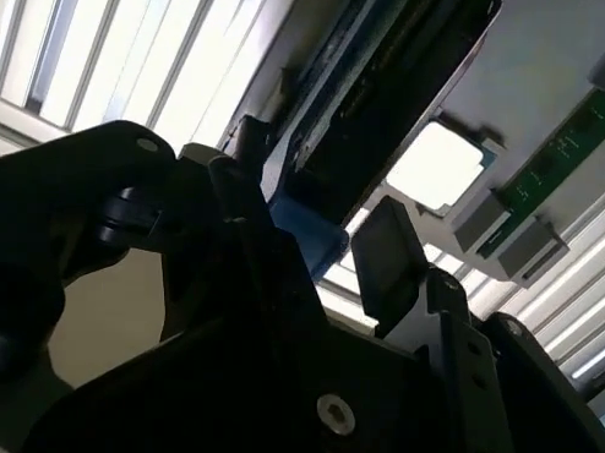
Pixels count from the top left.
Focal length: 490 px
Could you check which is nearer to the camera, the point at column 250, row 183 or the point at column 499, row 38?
point at column 250, row 183
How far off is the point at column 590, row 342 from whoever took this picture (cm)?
35.6
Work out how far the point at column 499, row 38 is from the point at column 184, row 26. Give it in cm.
15.7
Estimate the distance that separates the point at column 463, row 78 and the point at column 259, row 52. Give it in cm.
10.6
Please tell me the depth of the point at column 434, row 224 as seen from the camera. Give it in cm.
28.9
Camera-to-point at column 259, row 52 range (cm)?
24.8
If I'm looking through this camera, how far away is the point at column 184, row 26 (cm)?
24.3
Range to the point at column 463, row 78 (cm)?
24.3
